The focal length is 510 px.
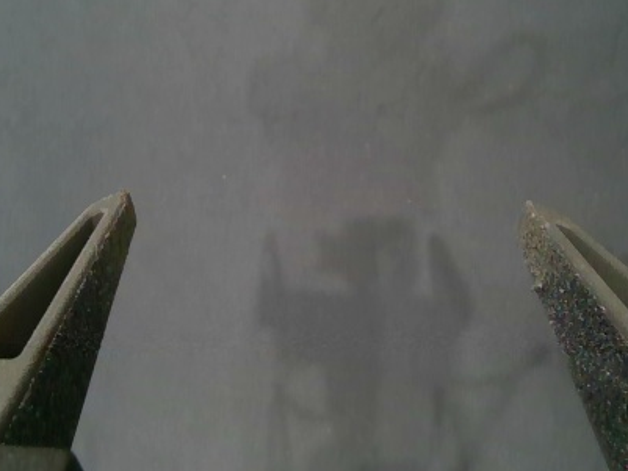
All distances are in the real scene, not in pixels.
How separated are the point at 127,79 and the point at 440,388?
0.291m

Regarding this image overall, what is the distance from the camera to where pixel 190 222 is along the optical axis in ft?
1.111

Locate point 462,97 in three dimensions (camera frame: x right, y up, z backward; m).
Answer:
(0.091, 0.085, -0.316)

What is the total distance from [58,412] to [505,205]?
287 millimetres

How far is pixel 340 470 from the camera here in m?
0.334

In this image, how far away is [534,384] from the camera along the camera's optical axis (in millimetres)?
318

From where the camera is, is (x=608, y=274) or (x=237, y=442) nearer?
(x=608, y=274)

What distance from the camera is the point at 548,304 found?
0.114 meters

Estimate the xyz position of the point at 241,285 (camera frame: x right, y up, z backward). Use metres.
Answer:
(-0.048, -0.033, -0.337)

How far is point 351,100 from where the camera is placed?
0.324 m

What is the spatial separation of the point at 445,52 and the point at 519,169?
0.085 m

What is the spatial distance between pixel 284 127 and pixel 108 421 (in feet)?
0.783

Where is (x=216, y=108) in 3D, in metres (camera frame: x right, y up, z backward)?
(-0.065, 0.084, -0.333)

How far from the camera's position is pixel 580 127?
12.18 inches

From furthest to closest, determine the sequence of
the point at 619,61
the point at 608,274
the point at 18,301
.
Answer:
1. the point at 619,61
2. the point at 608,274
3. the point at 18,301

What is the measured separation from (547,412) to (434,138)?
181mm

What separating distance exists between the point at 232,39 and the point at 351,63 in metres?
0.080

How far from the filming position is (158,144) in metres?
0.338

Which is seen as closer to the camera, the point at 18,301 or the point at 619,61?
the point at 18,301

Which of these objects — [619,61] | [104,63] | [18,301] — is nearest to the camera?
[18,301]

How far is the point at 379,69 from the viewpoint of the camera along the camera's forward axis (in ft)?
1.054

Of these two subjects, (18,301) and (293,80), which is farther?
(293,80)

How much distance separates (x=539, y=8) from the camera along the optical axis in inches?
12.18
